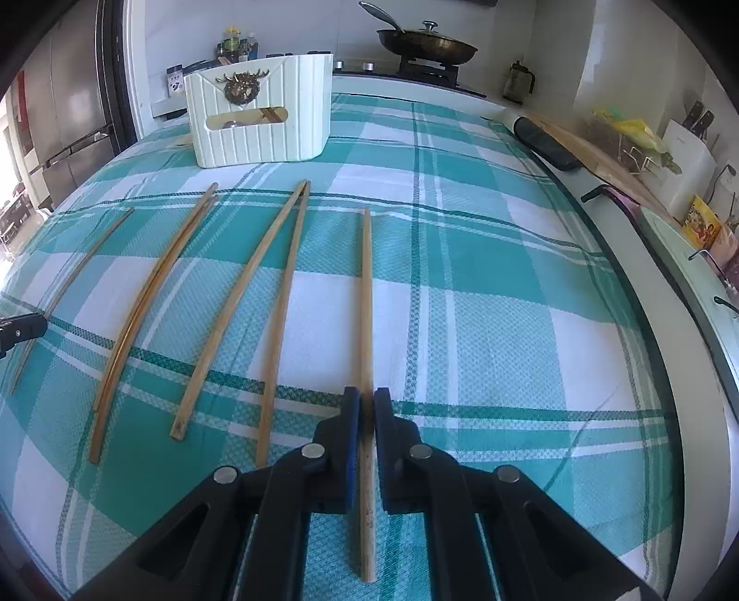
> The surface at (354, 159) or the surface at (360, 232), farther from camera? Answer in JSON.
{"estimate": "surface at (354, 159)"}
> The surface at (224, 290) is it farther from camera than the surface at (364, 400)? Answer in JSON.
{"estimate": true}
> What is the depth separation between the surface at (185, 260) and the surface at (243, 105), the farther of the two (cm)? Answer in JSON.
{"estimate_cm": 3.8}
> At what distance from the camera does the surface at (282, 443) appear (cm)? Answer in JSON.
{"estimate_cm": 11.2}
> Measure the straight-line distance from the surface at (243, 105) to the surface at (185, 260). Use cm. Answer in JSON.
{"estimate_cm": 18.0}
